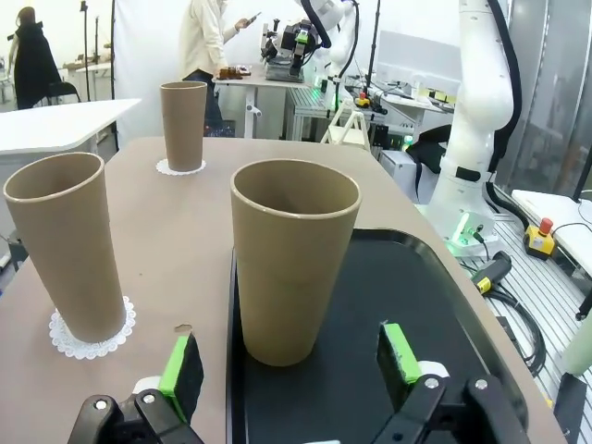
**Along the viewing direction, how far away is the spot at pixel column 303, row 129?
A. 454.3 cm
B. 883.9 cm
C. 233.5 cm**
C

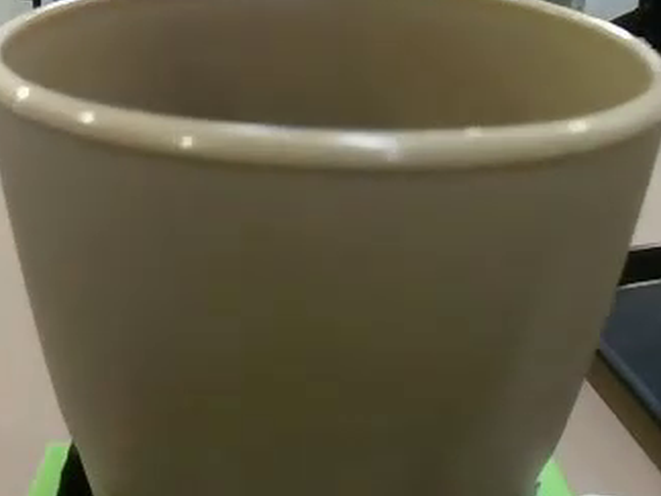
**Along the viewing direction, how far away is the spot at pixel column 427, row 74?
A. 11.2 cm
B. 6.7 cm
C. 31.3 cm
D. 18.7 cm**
A

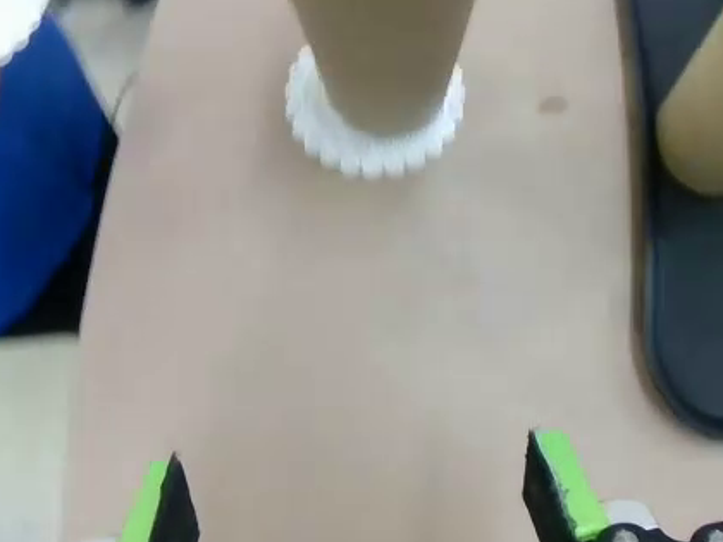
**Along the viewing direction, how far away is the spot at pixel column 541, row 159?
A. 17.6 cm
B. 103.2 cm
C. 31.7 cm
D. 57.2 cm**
C

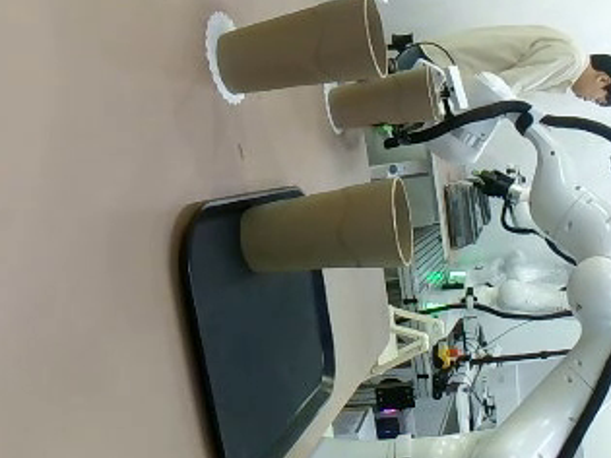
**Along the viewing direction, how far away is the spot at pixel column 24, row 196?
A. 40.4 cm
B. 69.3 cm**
A

